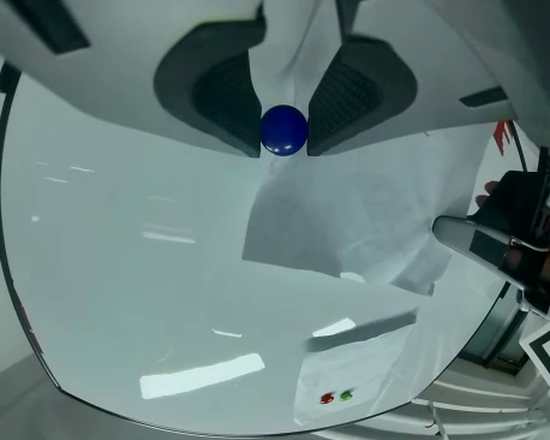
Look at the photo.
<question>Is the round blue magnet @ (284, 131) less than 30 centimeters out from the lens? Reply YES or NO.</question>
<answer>YES.</answer>
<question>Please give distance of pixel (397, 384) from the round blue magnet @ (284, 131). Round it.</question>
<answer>Around 62 centimeters.</answer>
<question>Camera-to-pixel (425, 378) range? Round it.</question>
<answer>Around 35 centimeters.</answer>
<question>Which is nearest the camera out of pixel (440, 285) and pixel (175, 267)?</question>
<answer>Pixel (175, 267).</answer>
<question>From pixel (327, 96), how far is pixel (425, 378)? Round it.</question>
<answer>Around 79 centimeters.</answer>
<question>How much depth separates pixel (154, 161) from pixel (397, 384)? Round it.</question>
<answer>Around 18 centimeters.</answer>
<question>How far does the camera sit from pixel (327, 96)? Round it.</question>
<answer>Around 9 centimeters.</answer>
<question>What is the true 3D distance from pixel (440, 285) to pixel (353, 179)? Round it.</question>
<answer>Around 25 centimeters.</answer>
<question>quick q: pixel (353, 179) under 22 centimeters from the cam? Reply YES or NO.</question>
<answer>YES.</answer>
